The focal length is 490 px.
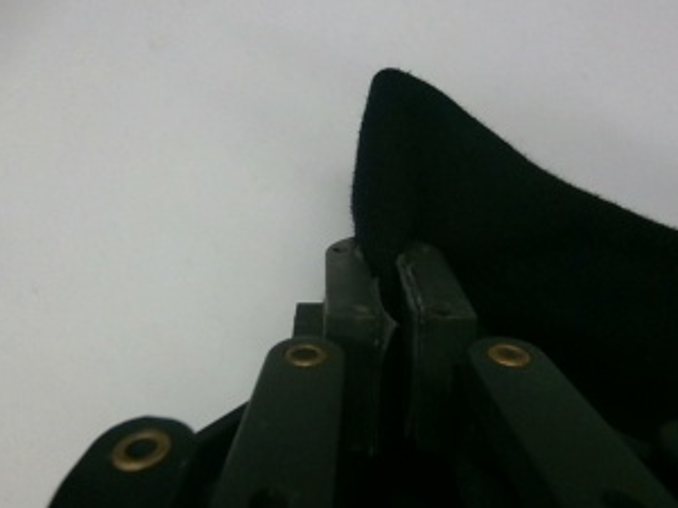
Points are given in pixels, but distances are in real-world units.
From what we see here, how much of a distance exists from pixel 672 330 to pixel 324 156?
0.327ft

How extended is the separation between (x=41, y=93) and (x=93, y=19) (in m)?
0.036

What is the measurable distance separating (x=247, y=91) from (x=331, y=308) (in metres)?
0.109

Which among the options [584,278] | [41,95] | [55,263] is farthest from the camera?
[41,95]

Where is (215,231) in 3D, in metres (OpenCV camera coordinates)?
(-0.037, -0.007, 0.149)

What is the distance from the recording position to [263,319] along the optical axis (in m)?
0.138

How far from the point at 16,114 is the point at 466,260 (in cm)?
17.1

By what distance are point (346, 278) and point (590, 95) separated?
10.2 centimetres

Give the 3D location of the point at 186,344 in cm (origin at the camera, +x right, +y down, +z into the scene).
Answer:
(-4.3, 2.6, 13.9)

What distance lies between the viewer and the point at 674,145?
133 millimetres

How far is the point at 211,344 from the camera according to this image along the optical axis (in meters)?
0.138

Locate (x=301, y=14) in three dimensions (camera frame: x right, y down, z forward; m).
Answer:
(-0.013, -0.085, 0.172)

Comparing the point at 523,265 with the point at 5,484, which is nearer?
the point at 523,265

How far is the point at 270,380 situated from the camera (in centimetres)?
6.7

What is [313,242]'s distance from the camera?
0.468 feet

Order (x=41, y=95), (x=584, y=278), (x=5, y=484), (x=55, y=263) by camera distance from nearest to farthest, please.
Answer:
(x=584, y=278)
(x=5, y=484)
(x=55, y=263)
(x=41, y=95)

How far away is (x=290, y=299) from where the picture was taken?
0.138 meters

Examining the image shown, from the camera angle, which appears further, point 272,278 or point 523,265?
point 272,278

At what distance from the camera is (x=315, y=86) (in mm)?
160

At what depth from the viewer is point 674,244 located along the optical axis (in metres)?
0.101

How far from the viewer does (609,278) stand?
0.340ft

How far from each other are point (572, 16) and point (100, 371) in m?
0.179
